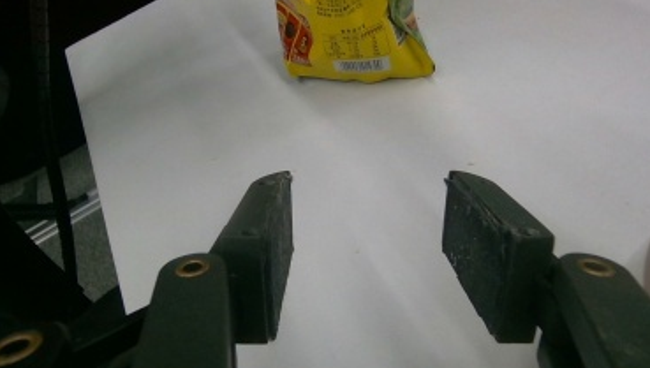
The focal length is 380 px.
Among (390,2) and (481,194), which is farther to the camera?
(390,2)

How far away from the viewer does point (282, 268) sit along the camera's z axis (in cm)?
8.9

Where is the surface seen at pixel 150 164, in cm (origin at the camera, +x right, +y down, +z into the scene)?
(-11.5, -1.3, 25.7)

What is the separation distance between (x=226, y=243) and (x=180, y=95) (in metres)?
0.248

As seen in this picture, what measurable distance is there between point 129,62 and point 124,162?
122 mm

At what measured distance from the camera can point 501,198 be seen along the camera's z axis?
8.6 cm

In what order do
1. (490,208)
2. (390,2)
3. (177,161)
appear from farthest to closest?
(177,161) > (390,2) > (490,208)

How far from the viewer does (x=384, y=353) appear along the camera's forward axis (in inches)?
6.07

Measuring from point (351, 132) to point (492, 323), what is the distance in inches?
6.33

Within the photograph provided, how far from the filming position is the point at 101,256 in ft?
3.410

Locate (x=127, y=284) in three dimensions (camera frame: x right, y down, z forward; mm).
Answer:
(-105, 54, 208)

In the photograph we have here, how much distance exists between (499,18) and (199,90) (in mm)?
218

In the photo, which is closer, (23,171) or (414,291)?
(414,291)

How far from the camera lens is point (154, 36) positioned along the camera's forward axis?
1.161ft

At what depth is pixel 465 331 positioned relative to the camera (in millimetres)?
150

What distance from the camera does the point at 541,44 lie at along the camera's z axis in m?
0.227

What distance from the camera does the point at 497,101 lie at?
0.212 meters

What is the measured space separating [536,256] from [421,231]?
110 millimetres

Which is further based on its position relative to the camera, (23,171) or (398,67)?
(23,171)

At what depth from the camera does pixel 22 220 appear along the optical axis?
3.787 ft

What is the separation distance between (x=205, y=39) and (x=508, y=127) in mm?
255

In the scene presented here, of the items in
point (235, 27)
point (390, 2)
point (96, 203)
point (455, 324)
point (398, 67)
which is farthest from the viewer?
point (96, 203)

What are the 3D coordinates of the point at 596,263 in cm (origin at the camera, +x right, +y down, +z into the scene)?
(4.9, 1.4, 6.7)
